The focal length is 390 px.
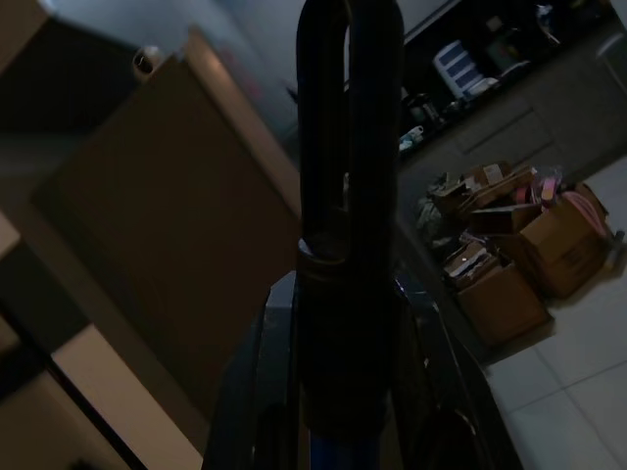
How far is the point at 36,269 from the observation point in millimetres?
851

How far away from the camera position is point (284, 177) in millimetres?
779

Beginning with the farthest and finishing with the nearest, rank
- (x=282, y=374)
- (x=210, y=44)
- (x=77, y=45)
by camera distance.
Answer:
(x=77, y=45), (x=210, y=44), (x=282, y=374)

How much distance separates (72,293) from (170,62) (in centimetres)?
54.0

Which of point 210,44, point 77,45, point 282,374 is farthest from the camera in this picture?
point 77,45

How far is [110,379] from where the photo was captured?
0.870m

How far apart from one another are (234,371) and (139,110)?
2.840ft

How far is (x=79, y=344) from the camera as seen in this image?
2.851 feet

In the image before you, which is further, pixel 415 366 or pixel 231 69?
pixel 231 69

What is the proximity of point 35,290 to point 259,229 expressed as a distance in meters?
0.532

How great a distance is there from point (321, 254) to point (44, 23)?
1.059 m

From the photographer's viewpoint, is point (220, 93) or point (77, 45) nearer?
point (220, 93)

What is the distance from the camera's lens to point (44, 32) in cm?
85.5

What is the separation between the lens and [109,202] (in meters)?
0.859

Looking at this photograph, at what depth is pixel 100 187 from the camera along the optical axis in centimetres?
85.6

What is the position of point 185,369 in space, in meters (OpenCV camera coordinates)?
(-0.297, 0.310, 0.903)

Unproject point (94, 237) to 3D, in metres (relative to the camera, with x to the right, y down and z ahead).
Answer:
(-0.499, 0.001, 0.883)

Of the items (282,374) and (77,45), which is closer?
(282,374)

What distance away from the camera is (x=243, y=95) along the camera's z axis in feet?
2.512

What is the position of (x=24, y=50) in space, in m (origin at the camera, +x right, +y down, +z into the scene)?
(-0.638, -0.413, 0.852)

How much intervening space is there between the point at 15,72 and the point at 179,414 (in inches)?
34.20

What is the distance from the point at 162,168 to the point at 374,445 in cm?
81.8

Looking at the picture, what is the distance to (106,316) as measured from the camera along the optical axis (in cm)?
87.5
